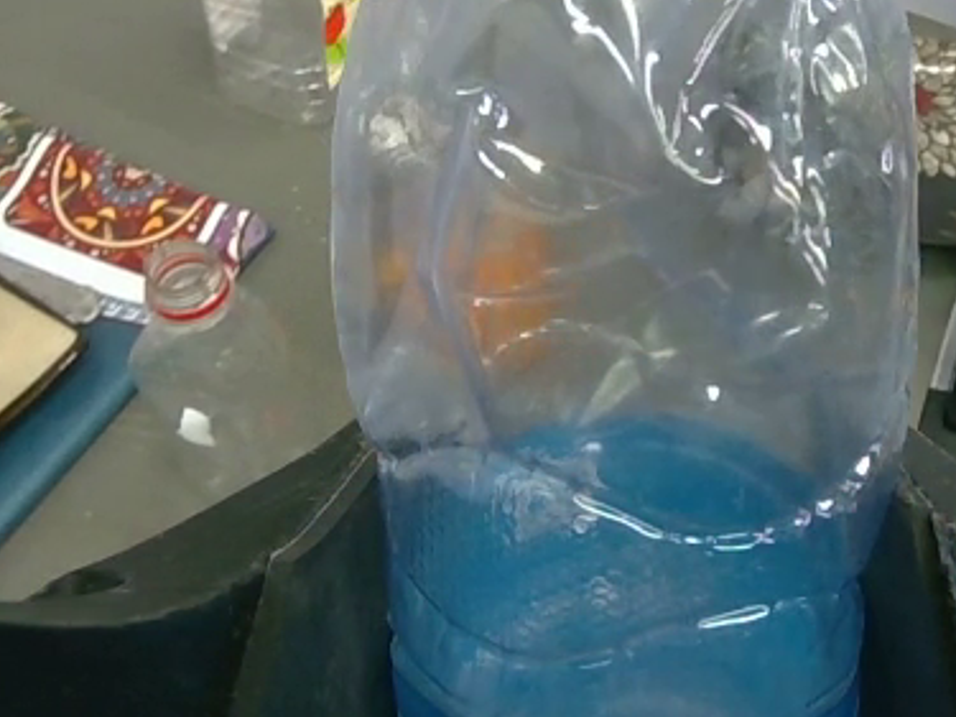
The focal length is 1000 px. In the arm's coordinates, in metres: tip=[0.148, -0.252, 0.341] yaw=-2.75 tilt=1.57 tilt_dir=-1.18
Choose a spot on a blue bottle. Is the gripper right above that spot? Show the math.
Blue bottle: pixel (625, 256)
Going straight down, the gripper lands at: (631, 397)
Offset right in the picture ~ -0.007 m
Offset up in the picture ~ -0.027 m (as if seen from straight overhead; perspective puts the point's pixel above the landing spot)
Picture right, in the arm's axes = (cos(yaw), sin(yaw)) = (cos(-2.75), sin(-2.75)) = (-0.924, -0.382)
Picture up, in the arm's axes = (-sin(yaw), cos(yaw)) = (0.382, -0.924)
Move = offset right * picture right + offset up * picture up = -0.007 * (-0.924, -0.382) + (-0.027) * (0.382, -0.924) = (-0.004, 0.028) m
Goal = tip + move = (0.148, -0.252) + (-0.004, 0.028) = (0.144, -0.224) m
Length of the move = sqrt((-0.004)**2 + 0.028**2) = 0.028 m
Lined up (within 0.02 m)? 0.028 >= 0.02, so no
